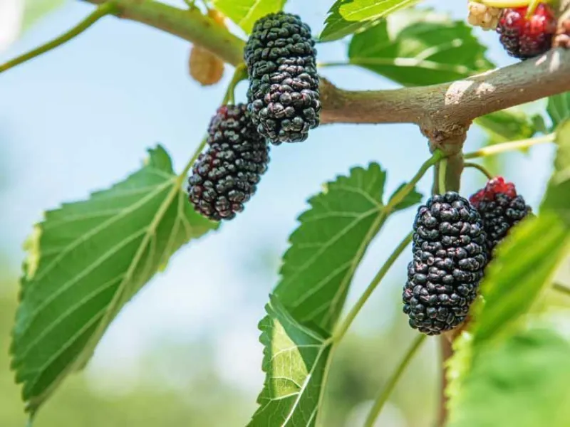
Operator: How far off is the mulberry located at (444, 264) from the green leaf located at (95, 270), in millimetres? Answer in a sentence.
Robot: Measured in 3D, the distance from the green leaf located at (95, 270) to the mulberry located at (444, 264) is 100 mm.
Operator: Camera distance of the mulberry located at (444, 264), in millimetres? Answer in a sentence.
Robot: The distance between the lens and the mulberry located at (444, 264) is 207 mm.
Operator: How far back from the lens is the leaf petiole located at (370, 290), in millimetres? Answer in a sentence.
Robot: From where the picture was taken, the leaf petiole located at (370, 290) is about 232 mm away.
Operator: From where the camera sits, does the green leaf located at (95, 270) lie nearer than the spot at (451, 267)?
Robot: No.
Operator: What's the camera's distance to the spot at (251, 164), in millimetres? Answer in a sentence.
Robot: From the viewpoint of this photo, the spot at (251, 164) is 235 mm away.
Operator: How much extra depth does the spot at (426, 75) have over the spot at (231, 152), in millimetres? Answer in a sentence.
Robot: The spot at (426, 75) is more remote from the camera than the spot at (231, 152) by 74 mm.
